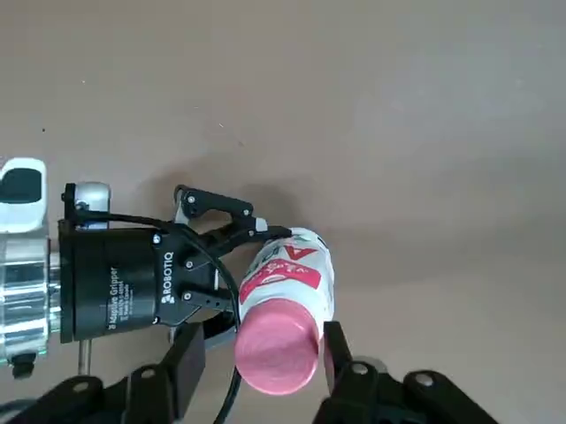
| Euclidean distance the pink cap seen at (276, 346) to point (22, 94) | 388 millimeters. |
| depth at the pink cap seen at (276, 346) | 138 millimeters. |
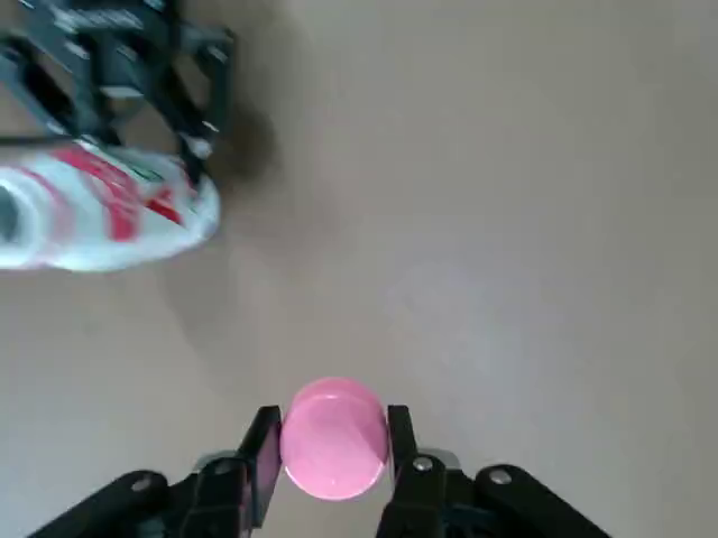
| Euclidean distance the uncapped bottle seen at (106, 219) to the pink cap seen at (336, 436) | 166 millimeters. |
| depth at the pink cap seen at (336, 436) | 142 millimeters. |
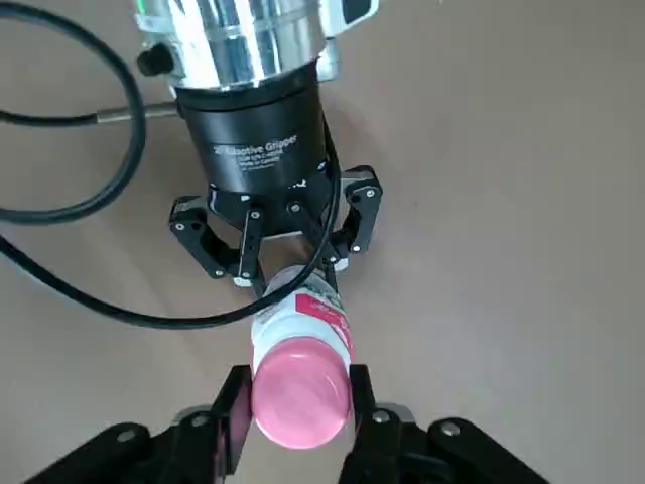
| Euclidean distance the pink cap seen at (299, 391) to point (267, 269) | 211 millimeters. |
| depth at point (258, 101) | 181 millimeters. |
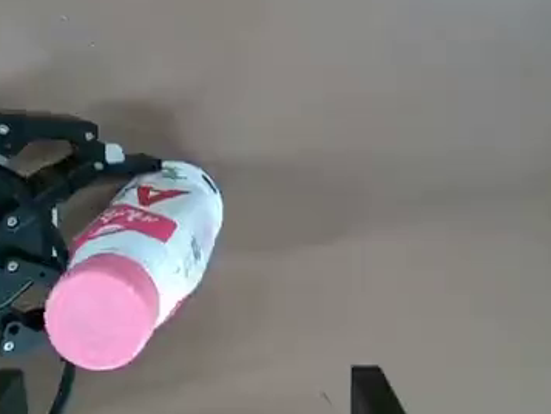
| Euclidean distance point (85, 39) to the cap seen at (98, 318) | 240 millimeters. |
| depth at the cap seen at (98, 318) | 204 millimeters. |
